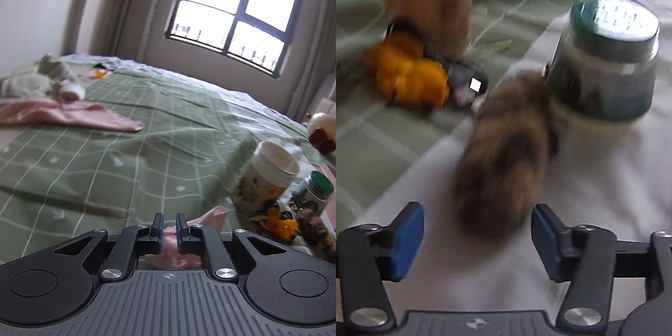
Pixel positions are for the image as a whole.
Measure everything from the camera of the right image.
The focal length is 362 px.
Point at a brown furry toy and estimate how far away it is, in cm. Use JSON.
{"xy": [501, 157], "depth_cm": 18.3}
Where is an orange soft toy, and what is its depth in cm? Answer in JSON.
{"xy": [409, 75], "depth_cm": 24.7}
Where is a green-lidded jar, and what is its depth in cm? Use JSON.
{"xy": [610, 60], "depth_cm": 22.7}
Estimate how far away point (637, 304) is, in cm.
16.1
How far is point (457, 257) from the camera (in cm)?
17.9
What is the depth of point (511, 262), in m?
0.179
